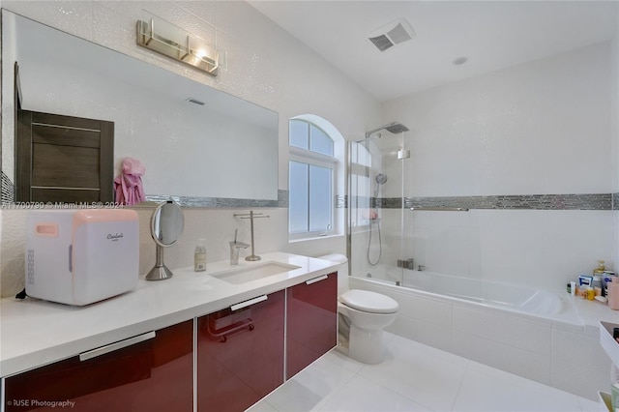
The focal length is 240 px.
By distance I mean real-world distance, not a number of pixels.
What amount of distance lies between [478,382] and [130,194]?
2.49 meters

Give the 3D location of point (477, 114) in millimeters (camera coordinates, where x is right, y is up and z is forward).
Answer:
(1868, 1017, 2703)

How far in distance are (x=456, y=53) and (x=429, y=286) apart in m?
2.28

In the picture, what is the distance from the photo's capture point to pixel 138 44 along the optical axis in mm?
1279

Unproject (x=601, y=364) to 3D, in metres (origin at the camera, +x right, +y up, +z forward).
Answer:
(1.83, -0.99, 1.52)

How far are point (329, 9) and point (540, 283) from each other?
121 inches

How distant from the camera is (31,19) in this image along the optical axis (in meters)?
1.00

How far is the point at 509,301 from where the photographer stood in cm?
229

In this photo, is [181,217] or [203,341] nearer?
[203,341]

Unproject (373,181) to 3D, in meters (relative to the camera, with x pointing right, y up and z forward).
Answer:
(0.80, 0.31, 3.01)

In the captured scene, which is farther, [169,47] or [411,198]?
[411,198]

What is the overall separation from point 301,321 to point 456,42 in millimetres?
2605

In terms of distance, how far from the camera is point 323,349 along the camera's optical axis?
146 centimetres

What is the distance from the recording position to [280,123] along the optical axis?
2006mm

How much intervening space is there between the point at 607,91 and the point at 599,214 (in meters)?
1.06

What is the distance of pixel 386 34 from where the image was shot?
2.06m

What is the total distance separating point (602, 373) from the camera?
1.52 m

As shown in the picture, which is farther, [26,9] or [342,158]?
[342,158]

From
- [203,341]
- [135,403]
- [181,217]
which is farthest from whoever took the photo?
[181,217]

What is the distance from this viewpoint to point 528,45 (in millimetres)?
2180

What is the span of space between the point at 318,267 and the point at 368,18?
1941mm

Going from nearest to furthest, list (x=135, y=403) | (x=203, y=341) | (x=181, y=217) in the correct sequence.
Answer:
(x=135, y=403), (x=203, y=341), (x=181, y=217)

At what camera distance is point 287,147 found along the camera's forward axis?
2.07 meters
